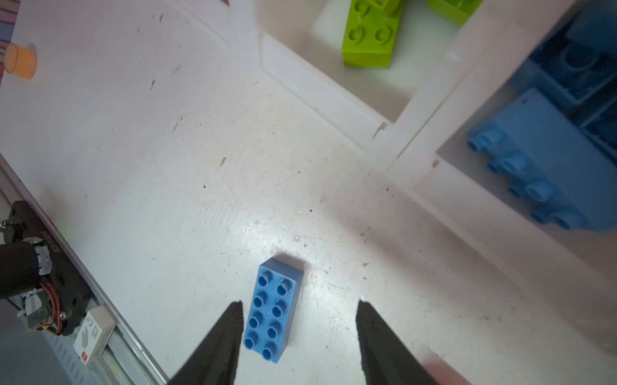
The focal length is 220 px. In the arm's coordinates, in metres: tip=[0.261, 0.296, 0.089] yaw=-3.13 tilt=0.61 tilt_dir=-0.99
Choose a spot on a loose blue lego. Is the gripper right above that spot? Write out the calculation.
Loose blue lego: at (273, 309)
Going straight down, the gripper lands at: (329, 263)
Offset right in the image ≈ -0.037 m
Offset up in the image ≈ -0.029 m
Image right, in the arm's axes = (cos(yaw), sin(yaw)) = (cos(-3.13), sin(-3.13)) = (-1.000, -0.012)
Image up, in the arm's axes = (-sin(yaw), cos(yaw)) = (0.012, -1.000)
Move = offset right × image right + offset up × image up = -0.037 × (-1.000, -0.012) + (-0.029) × (0.012, -1.000) = (0.037, 0.029) m
Goal = tip + move = (0.261, 0.296) + (0.037, 0.029) = (0.298, 0.325) m
Length of the move = √(0.037² + 0.029²) = 0.047 m
Lined up (within 0.02 m)? 0.047 ≥ 0.02, so no
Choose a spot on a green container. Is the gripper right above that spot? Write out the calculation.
Green container: at (317, 89)
Going straight down, the gripper lands at: (329, 263)
Offset right in the image ≈ 0.003 m
Offset up in the image ≈ 0.107 m
Image right, in the arm's axes = (cos(yaw), sin(yaw)) = (cos(-3.13), sin(-3.13)) = (-1.000, -0.012)
Image up, in the arm's axes = (-sin(yaw), cos(yaw)) = (0.012, -1.000)
Move = offset right × image right + offset up × image up = 0.003 × (-1.000, -0.012) + 0.107 × (0.012, -1.000) = (-0.002, -0.107) m
Goal = tip + move = (0.261, 0.296) + (-0.002, -0.107) = (0.259, 0.189) m
Length of the move = √((-0.002)² + (-0.107)²) = 0.107 m
Lined up (within 0.02 m)? 0.107 ≥ 0.02, so no
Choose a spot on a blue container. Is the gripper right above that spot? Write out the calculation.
Blue container: at (484, 216)
Going straight down, the gripper lands at: (329, 263)
Offset right in the image ≈ 0.081 m
Offset up in the image ≈ 0.039 m
Image right, in the arm's axes = (cos(yaw), sin(yaw)) = (cos(-3.13), sin(-3.13)) = (-1.000, -0.012)
Image up, in the arm's axes = (-sin(yaw), cos(yaw)) = (0.012, -1.000)
Move = offset right × image right + offset up × image up = 0.081 × (-1.000, -0.012) + 0.039 × (0.012, -1.000) = (-0.081, -0.040) m
Goal = tip + move = (0.261, 0.296) + (-0.081, -0.040) = (0.180, 0.256) m
Length of the move = √((-0.081)² + (-0.040)²) = 0.090 m
Lined up (within 0.02 m)? 0.090 ≥ 0.02, so no
